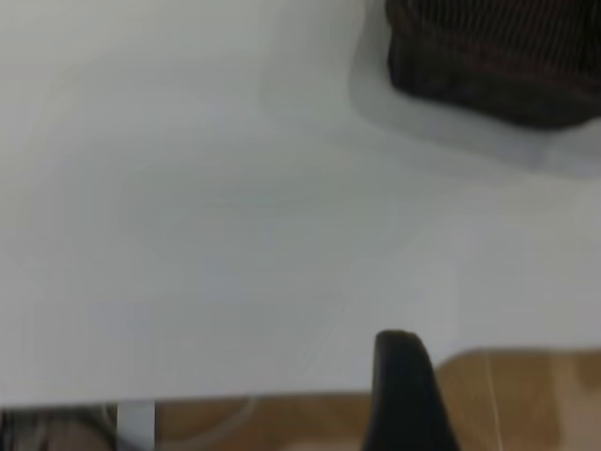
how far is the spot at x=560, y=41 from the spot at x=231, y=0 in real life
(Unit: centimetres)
Approx. 25.2 centimetres
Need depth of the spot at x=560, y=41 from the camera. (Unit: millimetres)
Approx. 545 millimetres
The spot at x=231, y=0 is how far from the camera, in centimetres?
Approx. 55.0 centimetres
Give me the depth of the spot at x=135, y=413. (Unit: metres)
Approx. 1.199 metres
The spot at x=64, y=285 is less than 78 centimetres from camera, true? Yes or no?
Yes
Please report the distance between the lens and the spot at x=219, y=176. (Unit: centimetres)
Approx. 50.1 centimetres
